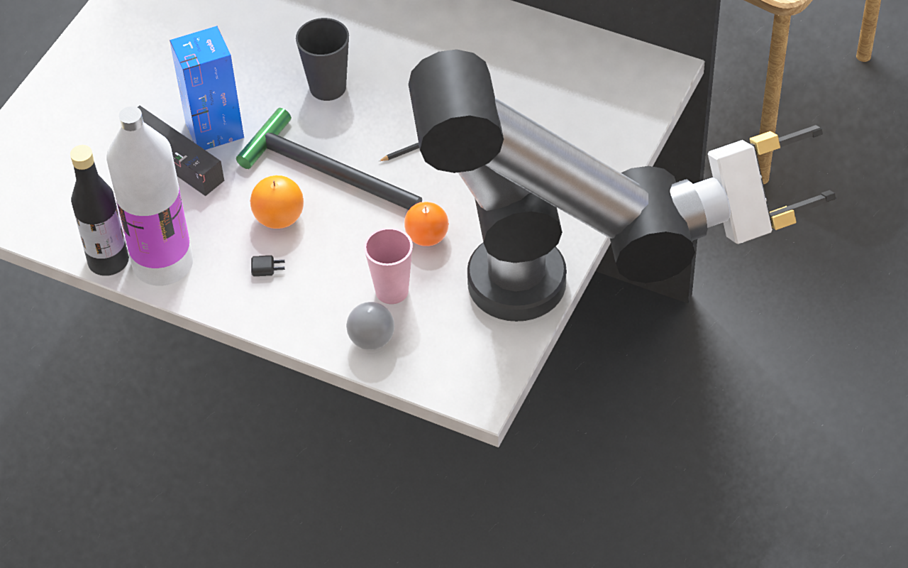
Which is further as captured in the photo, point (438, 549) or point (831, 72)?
point (831, 72)

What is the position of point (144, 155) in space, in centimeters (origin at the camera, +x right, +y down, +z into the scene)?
(-41.3, -17.1, 280.5)

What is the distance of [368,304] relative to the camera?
9.464ft

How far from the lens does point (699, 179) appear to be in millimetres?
3453

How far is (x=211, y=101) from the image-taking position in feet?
10.116

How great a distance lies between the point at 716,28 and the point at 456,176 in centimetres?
46.3

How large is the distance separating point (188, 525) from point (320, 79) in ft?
2.628

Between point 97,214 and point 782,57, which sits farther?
point 782,57

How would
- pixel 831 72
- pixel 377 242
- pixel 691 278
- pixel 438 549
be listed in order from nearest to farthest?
pixel 377 242 → pixel 438 549 → pixel 691 278 → pixel 831 72

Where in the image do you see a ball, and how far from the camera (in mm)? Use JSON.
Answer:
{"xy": [370, 326], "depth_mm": 2868}

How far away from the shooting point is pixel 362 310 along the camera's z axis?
2877mm

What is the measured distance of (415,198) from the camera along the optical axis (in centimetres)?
305.1

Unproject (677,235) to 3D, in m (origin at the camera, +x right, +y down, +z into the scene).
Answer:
(0.293, -0.064, 2.758)

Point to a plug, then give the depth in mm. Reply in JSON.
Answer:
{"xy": [264, 265], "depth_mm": 2993}

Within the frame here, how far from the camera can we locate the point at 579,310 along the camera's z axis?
3.712 meters

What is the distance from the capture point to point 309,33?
317.3cm

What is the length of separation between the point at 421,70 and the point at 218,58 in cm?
45.9

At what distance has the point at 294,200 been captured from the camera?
9.885ft

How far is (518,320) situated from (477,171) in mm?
297
